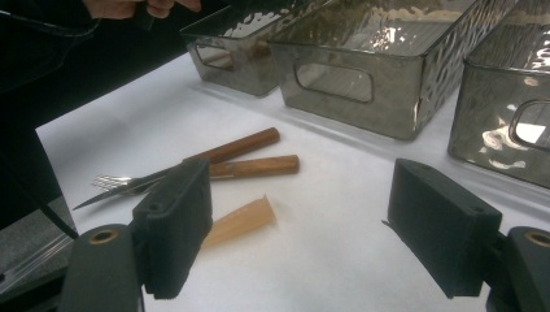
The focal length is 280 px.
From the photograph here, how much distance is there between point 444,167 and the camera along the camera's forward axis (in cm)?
21.1

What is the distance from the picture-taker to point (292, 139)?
27.8 centimetres

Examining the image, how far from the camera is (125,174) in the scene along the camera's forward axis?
30.2 centimetres

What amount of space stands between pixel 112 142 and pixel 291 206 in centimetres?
27.0

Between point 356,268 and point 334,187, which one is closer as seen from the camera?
point 356,268

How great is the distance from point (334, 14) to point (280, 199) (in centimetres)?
24.3

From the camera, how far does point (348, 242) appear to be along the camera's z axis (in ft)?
0.60

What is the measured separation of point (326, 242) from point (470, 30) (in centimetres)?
21.8

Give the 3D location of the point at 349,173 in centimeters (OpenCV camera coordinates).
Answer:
(6.1, 1.4, 22.8)

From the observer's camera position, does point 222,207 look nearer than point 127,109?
Yes

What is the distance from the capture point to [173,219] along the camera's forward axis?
67mm

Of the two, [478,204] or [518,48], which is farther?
[518,48]

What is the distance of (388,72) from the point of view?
205 mm

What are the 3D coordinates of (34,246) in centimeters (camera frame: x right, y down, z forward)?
(-99.6, 37.3, 116.1)

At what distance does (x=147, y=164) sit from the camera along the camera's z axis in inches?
12.04

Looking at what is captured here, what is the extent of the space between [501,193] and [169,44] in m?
0.77

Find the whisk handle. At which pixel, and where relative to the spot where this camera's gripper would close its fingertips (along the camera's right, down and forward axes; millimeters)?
[244,221], offset (-31, 41, 92)

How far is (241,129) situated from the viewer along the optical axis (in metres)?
0.31
